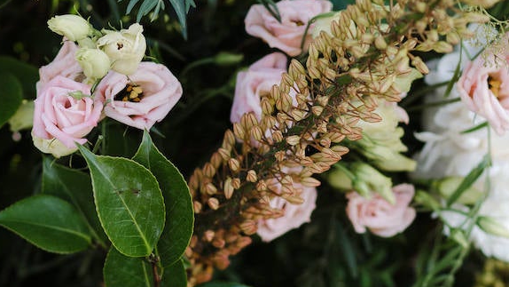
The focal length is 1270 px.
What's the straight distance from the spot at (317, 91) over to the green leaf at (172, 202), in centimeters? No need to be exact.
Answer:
about 10 cm
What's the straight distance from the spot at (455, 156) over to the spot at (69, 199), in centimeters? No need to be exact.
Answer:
about 26 cm
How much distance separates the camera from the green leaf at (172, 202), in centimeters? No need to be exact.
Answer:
about 68 cm
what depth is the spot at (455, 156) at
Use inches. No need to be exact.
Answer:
about 33 in
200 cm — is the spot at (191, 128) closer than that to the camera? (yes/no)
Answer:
yes
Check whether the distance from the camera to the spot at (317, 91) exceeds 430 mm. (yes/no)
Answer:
yes
